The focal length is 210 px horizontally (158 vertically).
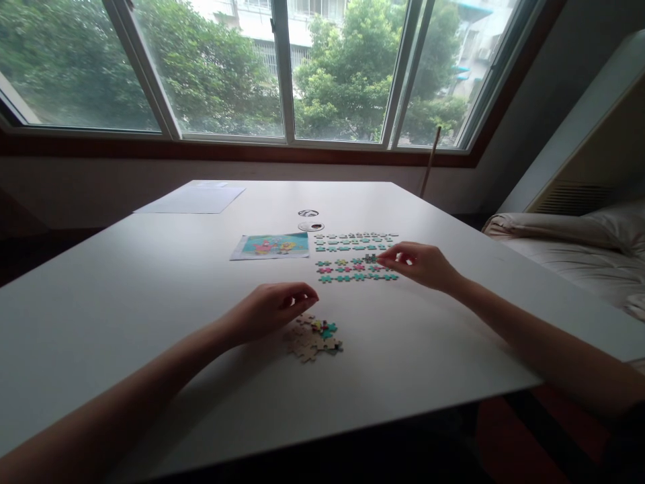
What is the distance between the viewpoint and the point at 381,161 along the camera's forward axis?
5.065ft

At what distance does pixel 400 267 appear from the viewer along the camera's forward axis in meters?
0.274

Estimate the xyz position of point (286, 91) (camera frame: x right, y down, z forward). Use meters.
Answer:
(-0.207, -1.187, 1.225)

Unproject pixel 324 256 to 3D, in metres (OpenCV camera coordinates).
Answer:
(0.007, 0.039, 0.419)

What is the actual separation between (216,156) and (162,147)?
11.46 inches

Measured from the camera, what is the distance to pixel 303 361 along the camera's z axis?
0.773ft

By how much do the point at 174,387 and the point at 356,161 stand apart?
170.9 cm

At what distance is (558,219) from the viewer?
119.6 cm

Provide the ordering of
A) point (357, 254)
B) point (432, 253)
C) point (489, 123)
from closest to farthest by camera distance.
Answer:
point (432, 253) < point (357, 254) < point (489, 123)

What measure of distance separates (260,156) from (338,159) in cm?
54.6

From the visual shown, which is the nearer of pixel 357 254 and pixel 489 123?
pixel 357 254

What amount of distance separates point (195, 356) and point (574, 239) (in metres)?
1.917

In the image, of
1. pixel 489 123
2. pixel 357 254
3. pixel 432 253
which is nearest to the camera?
pixel 432 253

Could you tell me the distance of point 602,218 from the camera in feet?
3.950

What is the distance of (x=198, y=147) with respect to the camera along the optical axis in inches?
54.26

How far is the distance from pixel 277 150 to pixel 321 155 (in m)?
0.296

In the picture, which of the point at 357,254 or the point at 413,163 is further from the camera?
the point at 413,163

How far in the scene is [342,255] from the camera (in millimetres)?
423

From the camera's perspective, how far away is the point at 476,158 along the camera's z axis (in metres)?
1.684

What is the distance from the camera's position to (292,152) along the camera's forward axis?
142.2cm

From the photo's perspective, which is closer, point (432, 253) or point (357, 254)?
point (432, 253)

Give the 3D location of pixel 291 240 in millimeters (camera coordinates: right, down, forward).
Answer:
(-68, -5, 477)

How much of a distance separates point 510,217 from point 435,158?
0.832 metres
